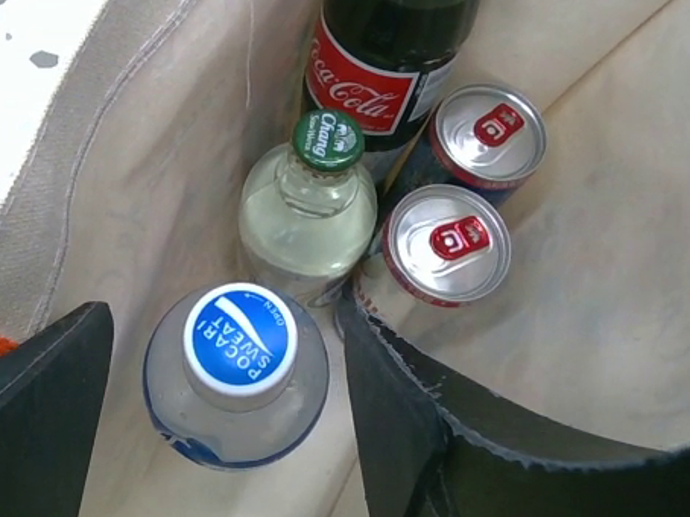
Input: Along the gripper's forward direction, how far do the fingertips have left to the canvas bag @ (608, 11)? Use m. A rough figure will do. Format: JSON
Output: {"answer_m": 0.12}
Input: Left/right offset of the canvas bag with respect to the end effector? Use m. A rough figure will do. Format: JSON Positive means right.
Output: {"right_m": 0.14}
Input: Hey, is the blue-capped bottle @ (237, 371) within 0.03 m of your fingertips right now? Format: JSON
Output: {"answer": true}
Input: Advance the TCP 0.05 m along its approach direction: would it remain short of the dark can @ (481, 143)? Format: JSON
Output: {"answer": true}
